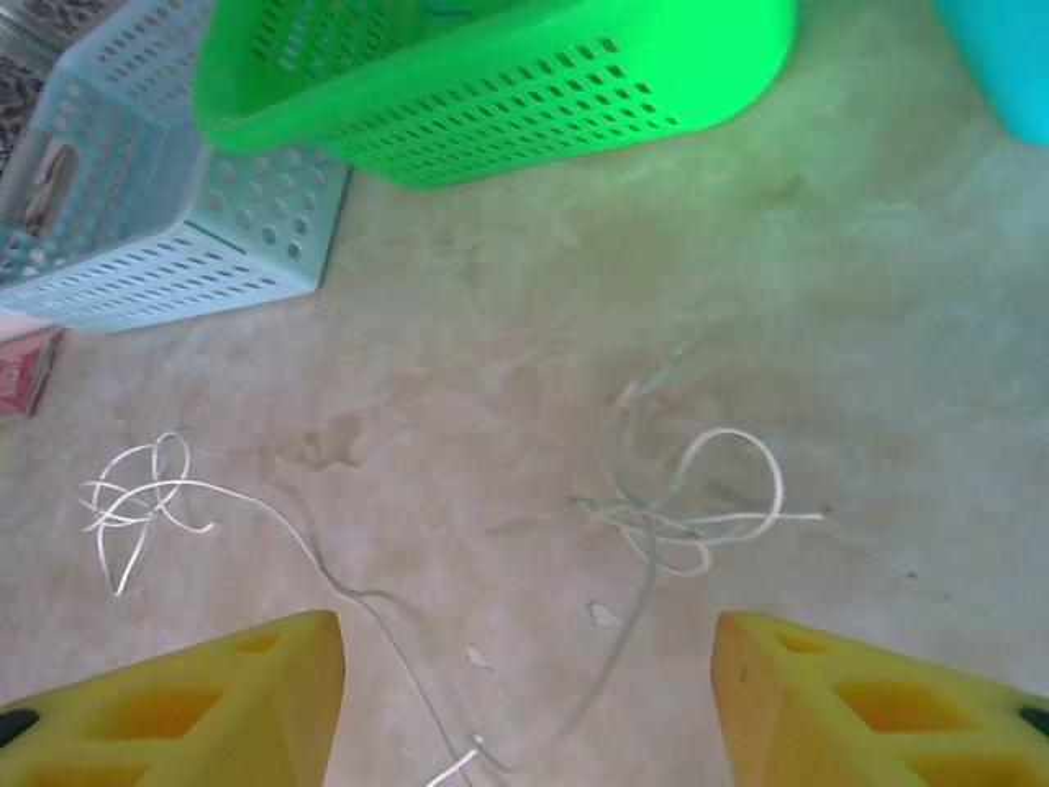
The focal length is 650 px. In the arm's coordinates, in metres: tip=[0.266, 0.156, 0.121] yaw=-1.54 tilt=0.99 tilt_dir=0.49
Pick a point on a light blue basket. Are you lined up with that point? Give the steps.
Light blue basket: pixel (149, 245)
Going straight down, the gripper lands at: (749, 655)
Offset right in the picture ≈ -0.232 m
Offset up in the picture ≈ 0.182 m
Picture right, in the arm's axes = (cos(yaw), sin(yaw)) = (cos(-1.54), sin(-1.54)) = (0.031, -1.000)
Picture up, in the arm's axes = (-sin(yaw), cos(yaw)) = (1.000, 0.031)
Move = offset right × picture right + offset up × picture up = -0.232 × (0.031, -1.000) + 0.182 × (1.000, 0.031) = (0.175, 0.238) m
Goal = tip + move = (0.266, 0.156) + (0.175, 0.238) = (0.441, 0.394) m
Length of the move = √(0.175² + 0.238²) = 0.295 m
Lined up (within 0.02 m)? 0.295 ≥ 0.02, so no
